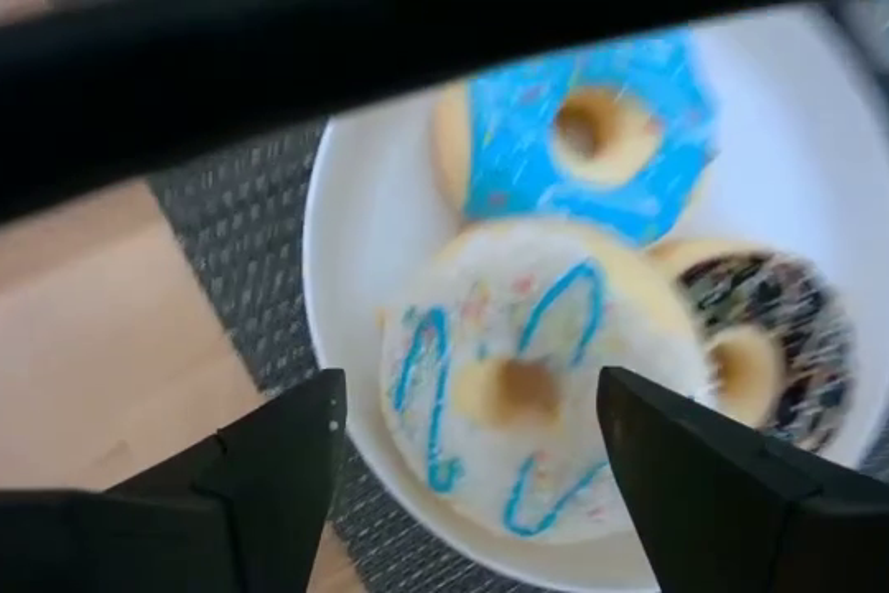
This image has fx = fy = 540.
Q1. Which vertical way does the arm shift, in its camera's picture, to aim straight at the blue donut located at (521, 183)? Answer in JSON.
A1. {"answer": "up"}

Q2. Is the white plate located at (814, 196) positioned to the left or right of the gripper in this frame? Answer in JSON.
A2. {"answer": "right"}

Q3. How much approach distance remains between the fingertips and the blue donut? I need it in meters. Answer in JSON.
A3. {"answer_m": 0.043}

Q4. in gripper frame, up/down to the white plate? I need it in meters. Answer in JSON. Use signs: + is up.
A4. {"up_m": 0.028}

